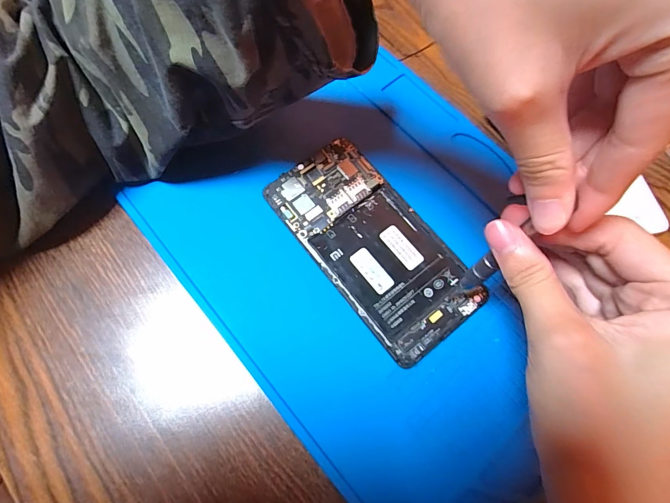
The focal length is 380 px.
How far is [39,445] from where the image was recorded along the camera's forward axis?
212mm

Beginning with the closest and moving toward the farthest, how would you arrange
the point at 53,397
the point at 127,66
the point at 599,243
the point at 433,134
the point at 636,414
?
the point at 636,414
the point at 599,243
the point at 127,66
the point at 53,397
the point at 433,134

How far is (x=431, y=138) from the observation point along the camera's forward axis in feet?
0.90

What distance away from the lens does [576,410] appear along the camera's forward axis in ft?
0.42

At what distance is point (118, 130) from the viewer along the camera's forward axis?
0.23 metres

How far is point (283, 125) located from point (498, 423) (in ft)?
0.78

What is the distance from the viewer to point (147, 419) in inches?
8.51

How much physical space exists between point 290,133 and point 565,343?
21.6 centimetres

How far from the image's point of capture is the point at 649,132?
0.349 ft

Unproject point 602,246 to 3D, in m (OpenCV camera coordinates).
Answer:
(0.106, -0.002, 0.150)

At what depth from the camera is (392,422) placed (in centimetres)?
21.3

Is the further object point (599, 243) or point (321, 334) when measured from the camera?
point (321, 334)

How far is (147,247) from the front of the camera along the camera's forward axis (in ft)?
0.83

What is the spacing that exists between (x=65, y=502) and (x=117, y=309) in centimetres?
10.4

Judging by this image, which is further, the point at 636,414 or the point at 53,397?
the point at 53,397

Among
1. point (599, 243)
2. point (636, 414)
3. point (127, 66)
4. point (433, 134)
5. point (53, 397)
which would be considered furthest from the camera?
point (433, 134)

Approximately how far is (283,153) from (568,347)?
210 mm

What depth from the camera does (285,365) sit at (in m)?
0.23

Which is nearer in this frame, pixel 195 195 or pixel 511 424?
pixel 511 424

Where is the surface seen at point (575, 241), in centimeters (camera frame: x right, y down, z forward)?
(9.9, -0.4, 15.5)

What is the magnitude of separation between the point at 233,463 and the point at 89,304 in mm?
132

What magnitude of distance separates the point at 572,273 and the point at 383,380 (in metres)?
0.12

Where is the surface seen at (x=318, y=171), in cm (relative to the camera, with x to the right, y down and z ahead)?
(-1.1, -5.5, 26.0)
